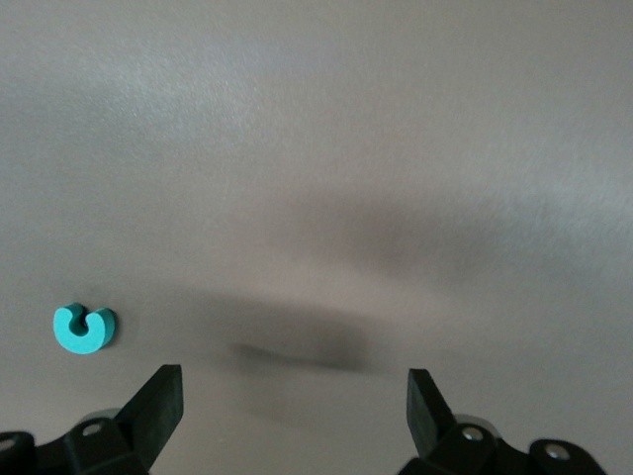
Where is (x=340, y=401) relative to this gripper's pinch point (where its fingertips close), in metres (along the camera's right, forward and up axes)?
(0.020, 0.017, -0.013)

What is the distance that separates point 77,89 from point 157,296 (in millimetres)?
96

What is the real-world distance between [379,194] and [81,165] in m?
0.13

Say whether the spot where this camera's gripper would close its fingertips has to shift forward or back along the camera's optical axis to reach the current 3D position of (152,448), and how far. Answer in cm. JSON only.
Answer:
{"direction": "back", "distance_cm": 4.0}

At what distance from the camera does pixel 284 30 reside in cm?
15.5

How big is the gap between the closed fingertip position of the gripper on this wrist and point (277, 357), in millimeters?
19

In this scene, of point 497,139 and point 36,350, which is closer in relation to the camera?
point 497,139

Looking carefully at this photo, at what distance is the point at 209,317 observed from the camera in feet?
0.58

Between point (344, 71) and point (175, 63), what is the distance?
2.78 inches

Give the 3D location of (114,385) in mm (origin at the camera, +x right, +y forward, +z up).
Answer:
(-101, 186, -70)

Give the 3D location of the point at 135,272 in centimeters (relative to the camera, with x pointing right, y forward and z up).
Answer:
(-8.5, 17.6, -1.4)

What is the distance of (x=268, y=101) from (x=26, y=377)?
7.01 inches

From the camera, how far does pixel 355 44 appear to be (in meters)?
0.15

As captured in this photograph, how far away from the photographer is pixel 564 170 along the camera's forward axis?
0.16 metres

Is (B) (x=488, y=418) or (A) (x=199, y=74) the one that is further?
(B) (x=488, y=418)

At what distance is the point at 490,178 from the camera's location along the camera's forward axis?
0.528 ft

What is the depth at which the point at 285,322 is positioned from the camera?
17.6cm

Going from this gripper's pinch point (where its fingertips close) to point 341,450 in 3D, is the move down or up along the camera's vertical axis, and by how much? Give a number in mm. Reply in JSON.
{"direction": "down", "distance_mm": 40}

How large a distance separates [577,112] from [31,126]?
9.11 inches

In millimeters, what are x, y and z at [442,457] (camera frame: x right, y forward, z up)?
(29, 90, -51)

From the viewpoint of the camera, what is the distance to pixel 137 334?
0.594 ft

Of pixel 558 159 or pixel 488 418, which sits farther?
pixel 488 418

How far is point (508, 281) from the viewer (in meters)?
0.17

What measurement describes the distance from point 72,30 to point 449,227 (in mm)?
179

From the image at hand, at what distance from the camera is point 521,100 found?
0.508 ft
